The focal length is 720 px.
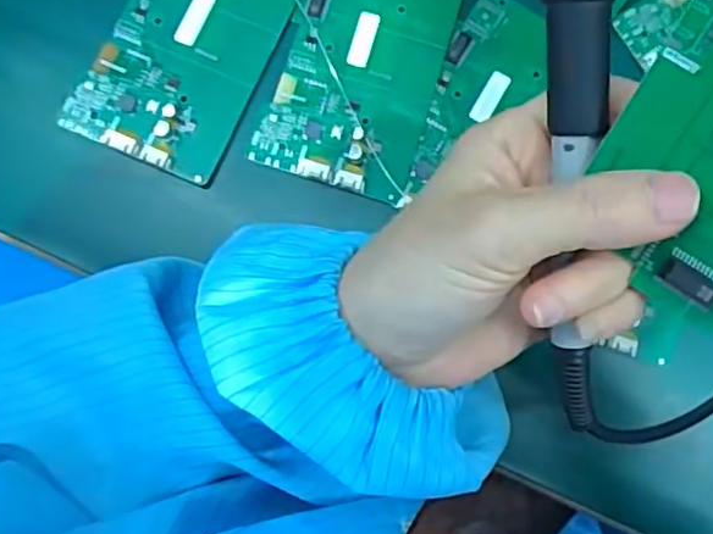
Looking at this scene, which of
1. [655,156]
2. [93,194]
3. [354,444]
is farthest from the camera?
[93,194]

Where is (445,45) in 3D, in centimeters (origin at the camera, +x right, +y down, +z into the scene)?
(4.8, -11.8, 38.2)

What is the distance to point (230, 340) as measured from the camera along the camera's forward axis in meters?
0.218

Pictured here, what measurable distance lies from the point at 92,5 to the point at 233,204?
5.62 inches

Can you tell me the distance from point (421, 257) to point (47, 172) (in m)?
0.257

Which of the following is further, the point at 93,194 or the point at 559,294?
the point at 93,194

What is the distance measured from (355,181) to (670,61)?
209 millimetres

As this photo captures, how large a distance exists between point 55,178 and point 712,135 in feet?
1.037

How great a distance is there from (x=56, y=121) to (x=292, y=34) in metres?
0.126

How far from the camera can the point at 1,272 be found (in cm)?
56.7

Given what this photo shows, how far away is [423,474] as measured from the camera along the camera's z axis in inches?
8.33

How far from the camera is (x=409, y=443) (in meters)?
0.211

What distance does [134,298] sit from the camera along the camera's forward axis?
26.5cm

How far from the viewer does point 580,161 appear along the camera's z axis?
19.5 cm

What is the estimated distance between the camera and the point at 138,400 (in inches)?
10.16

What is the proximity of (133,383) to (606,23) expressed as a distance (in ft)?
0.622

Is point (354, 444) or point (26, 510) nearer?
point (354, 444)

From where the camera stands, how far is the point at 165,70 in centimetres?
38.1

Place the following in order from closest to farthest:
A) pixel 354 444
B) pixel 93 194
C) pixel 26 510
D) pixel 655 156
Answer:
pixel 655 156 < pixel 354 444 < pixel 26 510 < pixel 93 194

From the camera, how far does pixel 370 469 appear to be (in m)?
0.212

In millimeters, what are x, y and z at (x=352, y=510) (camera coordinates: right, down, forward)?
(-1, 87, 262)

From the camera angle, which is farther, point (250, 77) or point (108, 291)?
point (250, 77)

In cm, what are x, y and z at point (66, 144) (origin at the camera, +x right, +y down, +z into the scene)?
(-14.4, -6.2, 38.9)
